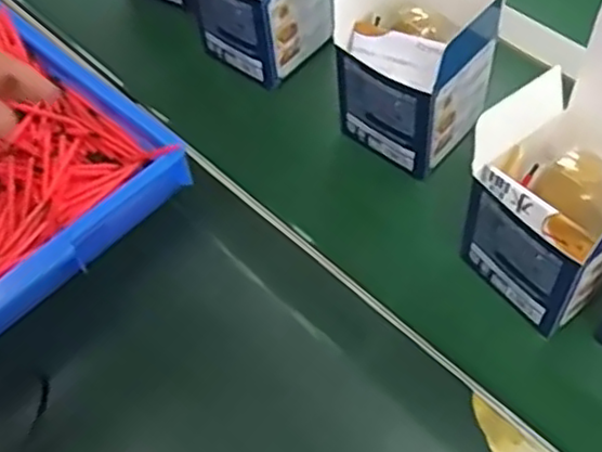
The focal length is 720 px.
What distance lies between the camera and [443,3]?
0.475 m

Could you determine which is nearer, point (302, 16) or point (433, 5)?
point (433, 5)

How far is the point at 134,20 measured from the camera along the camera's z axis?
2.357 feet

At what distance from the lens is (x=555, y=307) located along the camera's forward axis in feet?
1.394

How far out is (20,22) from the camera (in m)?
0.593

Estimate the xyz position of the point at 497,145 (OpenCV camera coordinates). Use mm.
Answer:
(117, -48, 416)

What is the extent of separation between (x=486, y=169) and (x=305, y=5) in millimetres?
229

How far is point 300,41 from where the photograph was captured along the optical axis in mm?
583

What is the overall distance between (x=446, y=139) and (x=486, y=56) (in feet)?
0.214

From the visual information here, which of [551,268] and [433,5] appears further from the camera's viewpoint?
[433,5]

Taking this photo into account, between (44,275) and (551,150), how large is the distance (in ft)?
1.060

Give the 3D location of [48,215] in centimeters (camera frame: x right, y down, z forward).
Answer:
(-16.6, -0.8, 49.3)

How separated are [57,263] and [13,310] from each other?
3.9 cm

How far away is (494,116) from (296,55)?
0.229 m

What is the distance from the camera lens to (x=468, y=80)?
0.489 meters

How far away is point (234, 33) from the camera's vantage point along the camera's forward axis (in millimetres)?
566

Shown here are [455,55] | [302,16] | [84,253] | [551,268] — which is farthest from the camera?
[302,16]

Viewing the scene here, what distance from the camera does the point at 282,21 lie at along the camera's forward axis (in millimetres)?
544

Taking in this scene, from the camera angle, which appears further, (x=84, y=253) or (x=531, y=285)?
(x=84, y=253)

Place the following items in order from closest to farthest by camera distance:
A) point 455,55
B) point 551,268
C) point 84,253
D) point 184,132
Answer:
point 551,268, point 455,55, point 84,253, point 184,132

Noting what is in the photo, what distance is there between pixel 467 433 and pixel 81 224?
0.268 metres

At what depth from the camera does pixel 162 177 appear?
0.491 m

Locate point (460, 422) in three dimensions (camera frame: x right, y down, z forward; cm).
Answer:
(9.5, 11.5, 42.8)
